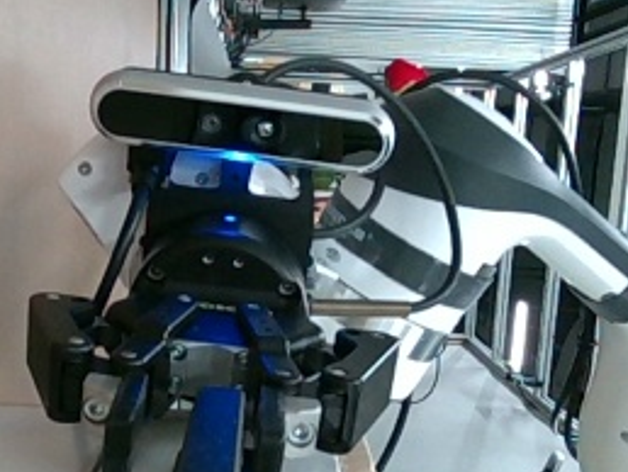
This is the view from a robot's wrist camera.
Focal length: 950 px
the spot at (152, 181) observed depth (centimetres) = 34.2
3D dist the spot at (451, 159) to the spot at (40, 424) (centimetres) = 24.3
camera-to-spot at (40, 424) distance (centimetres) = 33.2
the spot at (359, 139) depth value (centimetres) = 33.2
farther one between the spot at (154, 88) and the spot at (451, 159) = spot at (451, 159)
